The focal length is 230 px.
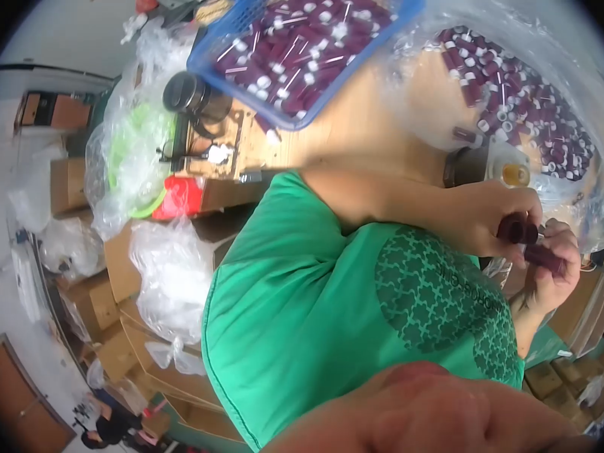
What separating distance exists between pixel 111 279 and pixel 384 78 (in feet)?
3.550

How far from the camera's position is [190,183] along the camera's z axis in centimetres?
50.2

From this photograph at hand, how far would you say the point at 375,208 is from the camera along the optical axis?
0.243 m

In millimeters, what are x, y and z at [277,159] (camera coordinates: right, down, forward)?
(-48, -130, 432)

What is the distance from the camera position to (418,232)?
21.9 centimetres

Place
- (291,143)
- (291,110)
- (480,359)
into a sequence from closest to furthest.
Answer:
(480,359) < (291,110) < (291,143)

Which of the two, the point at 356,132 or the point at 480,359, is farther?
the point at 356,132

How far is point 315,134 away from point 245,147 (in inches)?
5.57

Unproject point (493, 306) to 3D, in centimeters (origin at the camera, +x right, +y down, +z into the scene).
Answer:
(21.7, 8.7, 18.4)

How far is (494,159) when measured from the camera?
8.82 inches

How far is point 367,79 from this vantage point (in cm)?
37.0

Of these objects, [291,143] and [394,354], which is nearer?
[394,354]

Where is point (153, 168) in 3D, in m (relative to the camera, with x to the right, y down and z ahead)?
(-0.376, -0.151, 0.486)

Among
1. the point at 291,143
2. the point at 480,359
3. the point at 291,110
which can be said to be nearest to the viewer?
the point at 480,359

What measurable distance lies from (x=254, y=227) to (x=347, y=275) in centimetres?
10.6

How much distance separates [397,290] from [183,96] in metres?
0.414

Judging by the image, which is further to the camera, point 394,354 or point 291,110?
point 291,110

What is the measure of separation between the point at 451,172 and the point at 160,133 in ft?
2.101

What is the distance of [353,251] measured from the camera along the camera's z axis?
19.8 centimetres

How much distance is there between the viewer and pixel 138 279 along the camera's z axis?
0.795 metres

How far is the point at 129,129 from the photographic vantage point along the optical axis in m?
0.497

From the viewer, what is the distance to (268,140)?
42.8 cm

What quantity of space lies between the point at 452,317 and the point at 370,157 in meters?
0.314
